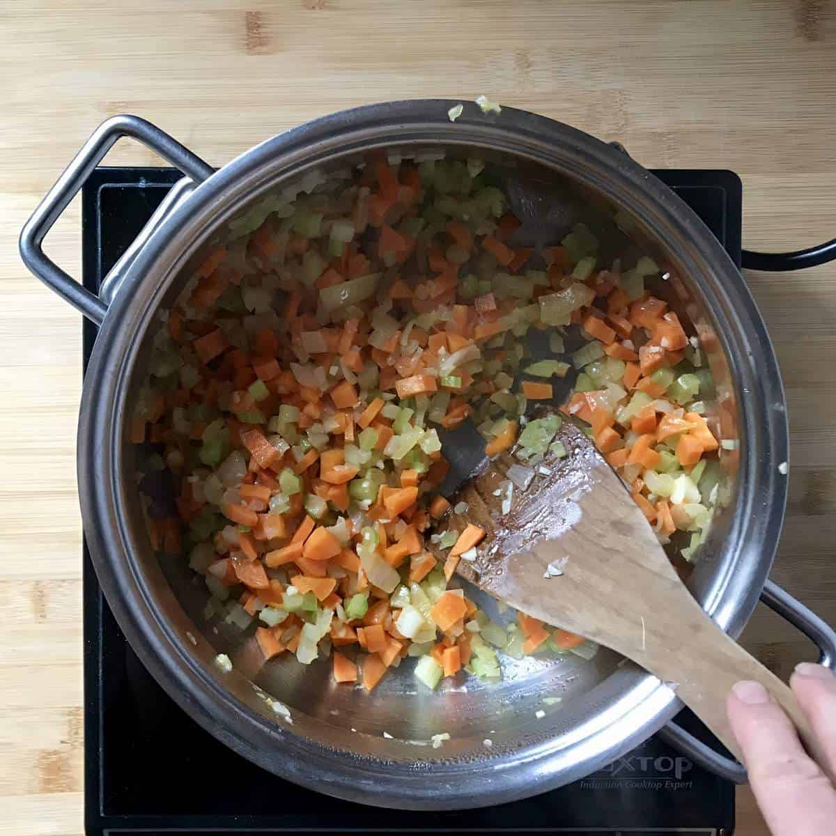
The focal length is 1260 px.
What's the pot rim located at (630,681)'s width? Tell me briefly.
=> 25.8 cm or so.
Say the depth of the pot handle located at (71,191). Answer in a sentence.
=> I'd say 46.0 cm.
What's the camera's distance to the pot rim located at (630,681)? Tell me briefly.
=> Looks like 48.2 cm.
